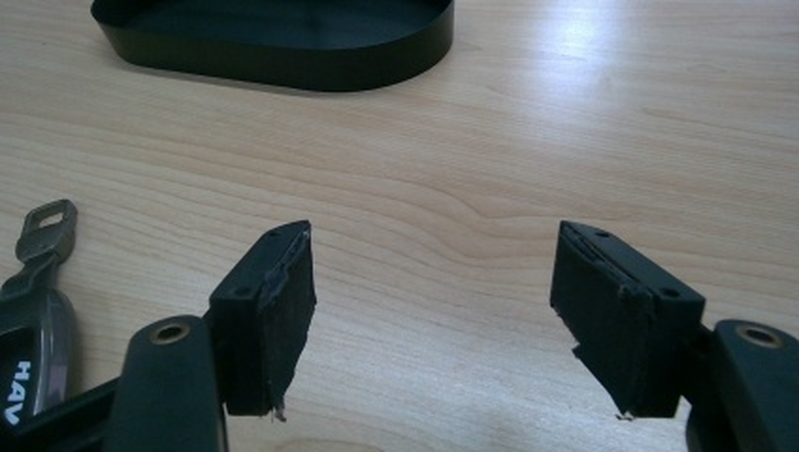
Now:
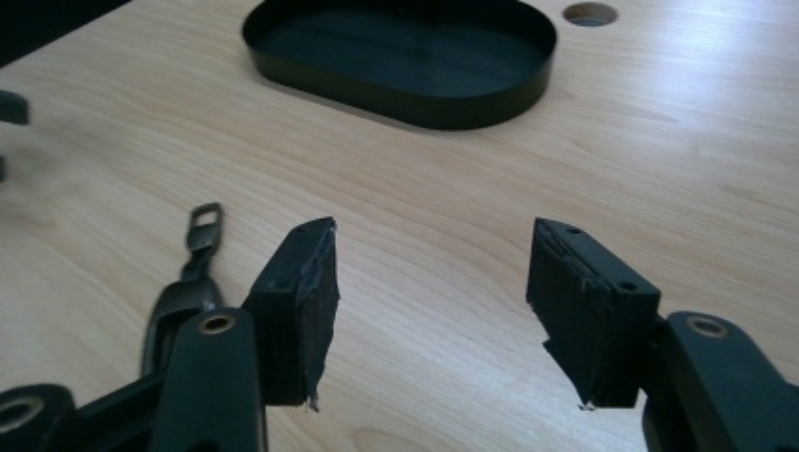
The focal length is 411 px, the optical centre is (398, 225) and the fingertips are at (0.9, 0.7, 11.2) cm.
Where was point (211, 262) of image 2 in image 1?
[60, 271]
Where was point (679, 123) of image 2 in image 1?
[585, 60]
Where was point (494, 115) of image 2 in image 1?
[403, 70]
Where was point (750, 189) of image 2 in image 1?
[665, 109]
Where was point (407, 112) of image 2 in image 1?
[306, 76]
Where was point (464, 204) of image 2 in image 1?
[382, 160]
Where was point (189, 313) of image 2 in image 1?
[22, 334]
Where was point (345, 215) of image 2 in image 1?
[240, 191]
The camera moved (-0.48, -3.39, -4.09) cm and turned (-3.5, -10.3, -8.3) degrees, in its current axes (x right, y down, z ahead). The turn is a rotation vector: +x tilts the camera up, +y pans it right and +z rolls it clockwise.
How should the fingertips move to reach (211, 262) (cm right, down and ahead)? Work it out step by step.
Same point in image 1: (60, 271)
Lens distortion: small
Without the rotation = (60, 271) rotated by (3.5, 10.3, 8.3) degrees = (168, 203)
Shift in y = 203 - 262 = -59 px
Pixels from centre = 203 - 225 = -22 px
Depth = (focal length · move down - pixels from centre · move ahead) / shift = (411 · (-3.39) - (-22) · (-4.09)) / (-59) = (-1393.29 - 89.98) / (-59) = -1483.27 / (-59) = 25.1 cm
Right of the camera = (x - centre x) · depth / focal length = (211 - 398) · 25.1 / 411 = -11.4 cm
Down from the camera = (y - centre y) · depth / focal length = (262 - 225) · 25.1 / 411 = 2.3 cm
From the fingertips = (right, down, depth) - fingertips = (-11.4, 2.3, 25.1) - (0.9, 0.7, 11.2) = (-12.3, 1.6, 13.9) cm
Would the fingertips close on that exact spot? no
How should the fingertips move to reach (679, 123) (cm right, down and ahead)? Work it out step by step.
Same point in image 1: (585, 60)
Lens distortion: small
Without the rotation = (585, 60) rotated by (3.5, 10.3, 8.3) degrees = (718, 48)
Shift in y = 48 - 123 = -75 px
Pixels from centre = 48 - 225 = -177 px
Depth = (focal length · move down - pixels from centre · move ahead) / shift = (411 · (-3.39) - (-177) · (-4.09)) / (-75) = (-1393.29 - 723.93) / (-75) = -2117.22 / (-75) = 28.2 cm
Right of the camera ≈ 19.5 cm
Down from the camera ≈ -7.1 cm
From the fingertips = (right, down, depth) - fingertips = (19.5, -7.1, 28.2) - (0.9, 0.7, 11.2) = (18.6, -7.8, 17.0) cm
Would the fingertips close on that exact spot? no
